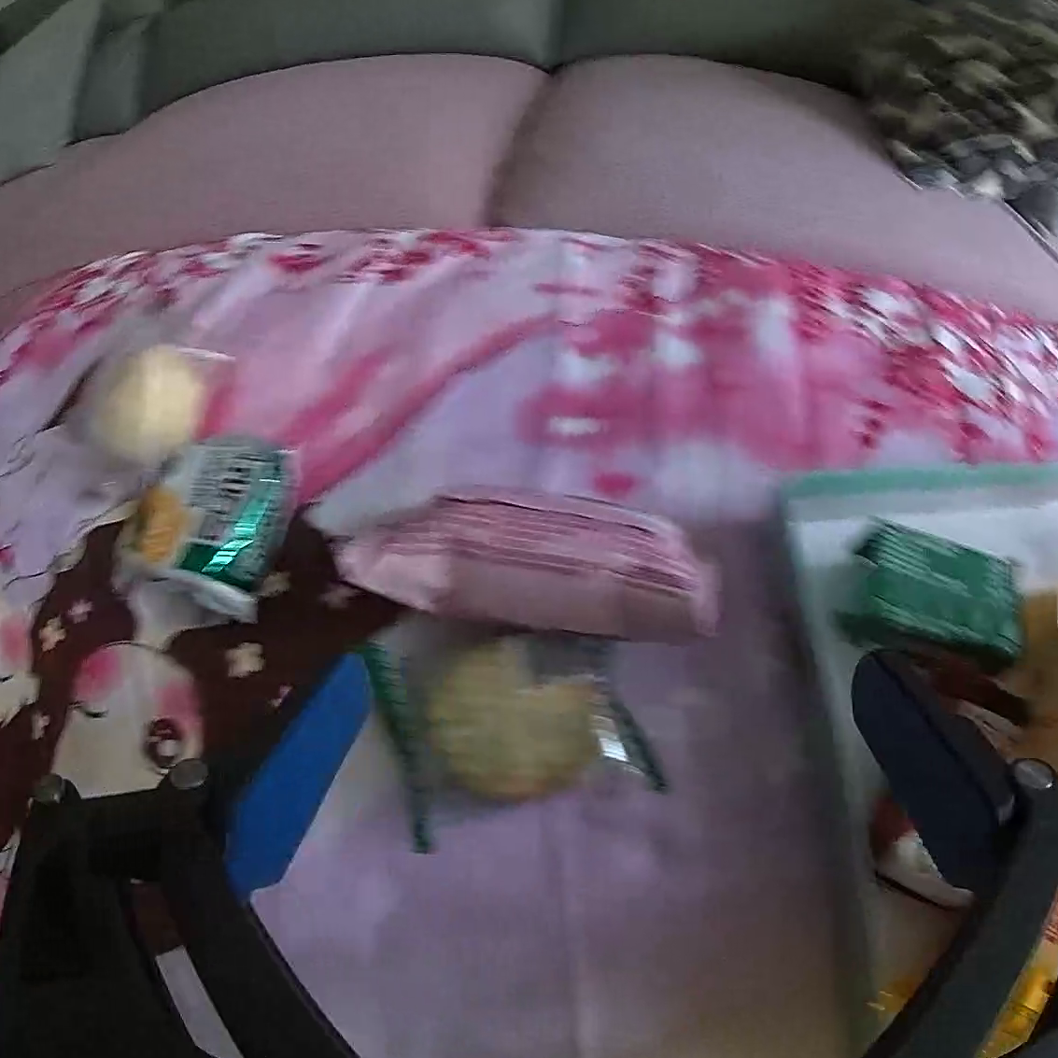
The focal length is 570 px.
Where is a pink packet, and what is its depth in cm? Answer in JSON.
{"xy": [539, 561], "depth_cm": 15.4}
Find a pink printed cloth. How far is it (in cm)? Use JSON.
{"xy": [621, 923], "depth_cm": 13.4}
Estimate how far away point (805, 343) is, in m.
0.278
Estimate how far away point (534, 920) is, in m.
0.133
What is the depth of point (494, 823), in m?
0.149
